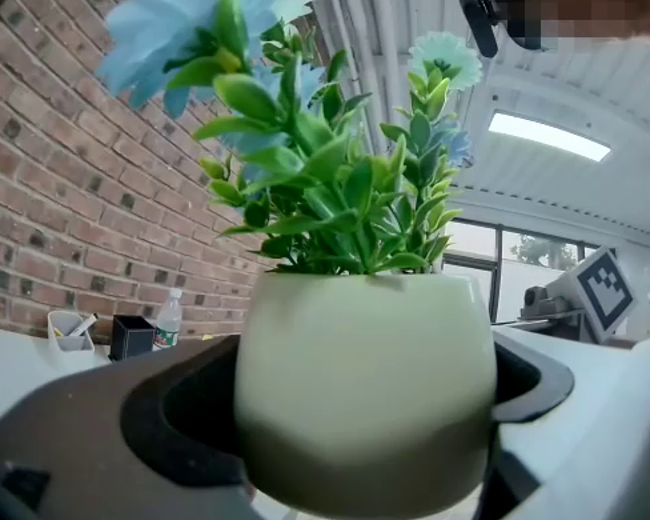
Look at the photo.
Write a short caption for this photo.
A gripper's view of a leafy potted plant with blue flowers in a bright room.
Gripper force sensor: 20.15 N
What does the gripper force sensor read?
The gripper force sensor reads 20.15 N.
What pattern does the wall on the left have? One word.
Brick
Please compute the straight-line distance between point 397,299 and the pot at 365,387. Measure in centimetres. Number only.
3.1
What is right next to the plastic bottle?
A black box-shaped holder
